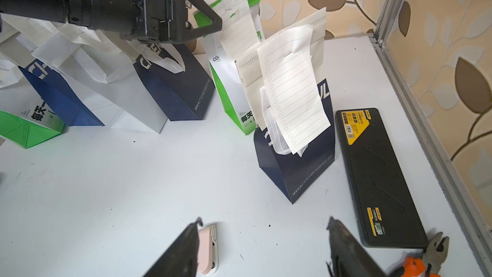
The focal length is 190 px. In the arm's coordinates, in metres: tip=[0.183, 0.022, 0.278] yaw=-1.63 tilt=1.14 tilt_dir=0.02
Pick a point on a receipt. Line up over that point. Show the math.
Receipt: at (294, 89)
Going straight down, the gripper lands at: (288, 271)
Gap right in the image: about 0.029 m
Gap up in the image: about 0.162 m
Image right, in the arm's axes = (cos(yaw), sin(yaw)) = (cos(-1.63), sin(-1.63)) = (-0.059, -0.998)
Image up, in the arm's axes = (-sin(yaw), cos(yaw)) = (0.998, -0.059)
Move = gap right * image right + gap up * image up = 0.029 * (-0.059, -0.998) + 0.162 * (0.998, -0.059) = (0.160, -0.039) m
Target = tip + move = (0.183, 0.022) + (0.160, -0.039) = (0.343, -0.017) m
Distance to move = sqrt(0.160^2 + (-0.039)^2) = 0.165 m
Lined up before the move (within 0.02 m)? 0.165 >= 0.02, so no
